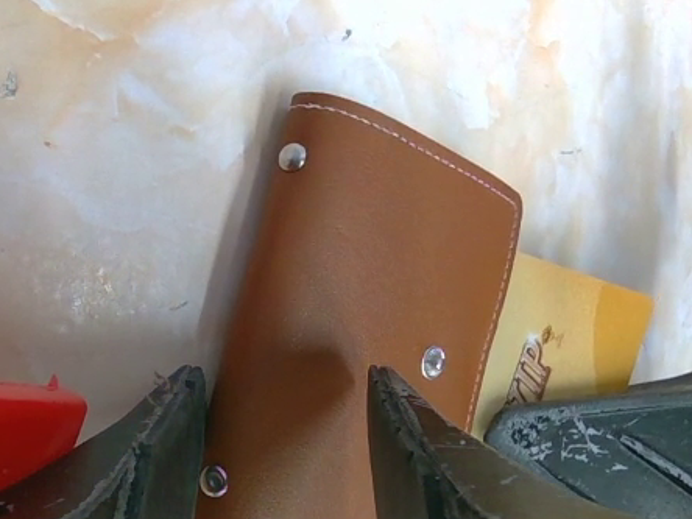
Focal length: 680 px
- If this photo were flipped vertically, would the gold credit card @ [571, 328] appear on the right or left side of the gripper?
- right
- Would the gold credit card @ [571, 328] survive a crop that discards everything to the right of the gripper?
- no
